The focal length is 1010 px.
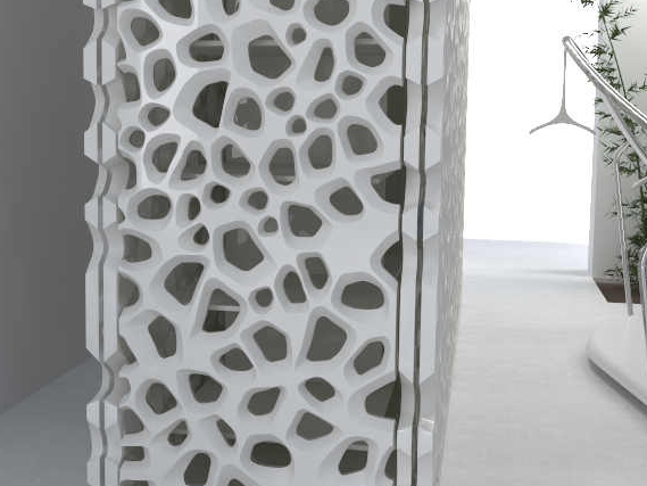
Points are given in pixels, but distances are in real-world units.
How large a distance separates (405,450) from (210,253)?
37.4 inches

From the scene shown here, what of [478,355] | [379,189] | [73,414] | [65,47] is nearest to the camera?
[379,189]

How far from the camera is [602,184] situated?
387 inches

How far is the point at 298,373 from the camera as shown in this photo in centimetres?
355

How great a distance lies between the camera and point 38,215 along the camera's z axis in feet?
18.1

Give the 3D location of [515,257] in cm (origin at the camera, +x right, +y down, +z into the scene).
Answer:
(206, 15, 1115)

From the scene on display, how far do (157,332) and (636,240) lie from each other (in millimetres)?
6538

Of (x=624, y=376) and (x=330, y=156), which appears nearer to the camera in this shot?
(x=330, y=156)

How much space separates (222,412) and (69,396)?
7.23 ft

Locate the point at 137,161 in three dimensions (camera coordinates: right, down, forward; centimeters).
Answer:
(-66, -29, 354)

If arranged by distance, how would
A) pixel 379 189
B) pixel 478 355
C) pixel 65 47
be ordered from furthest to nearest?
1. pixel 478 355
2. pixel 65 47
3. pixel 379 189

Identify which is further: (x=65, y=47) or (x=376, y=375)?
(x=65, y=47)

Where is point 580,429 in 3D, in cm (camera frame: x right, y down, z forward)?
(129, 94, 527)

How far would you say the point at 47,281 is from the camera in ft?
18.6

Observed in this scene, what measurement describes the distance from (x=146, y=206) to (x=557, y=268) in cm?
722

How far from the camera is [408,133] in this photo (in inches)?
133

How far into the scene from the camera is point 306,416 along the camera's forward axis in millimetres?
4016

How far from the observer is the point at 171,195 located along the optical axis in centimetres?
353

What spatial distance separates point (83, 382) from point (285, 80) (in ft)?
9.96

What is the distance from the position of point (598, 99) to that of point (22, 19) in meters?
5.76

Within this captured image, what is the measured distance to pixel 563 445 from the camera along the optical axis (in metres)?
5.02

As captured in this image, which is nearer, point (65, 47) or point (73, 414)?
point (73, 414)

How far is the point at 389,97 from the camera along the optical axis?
5.29 meters
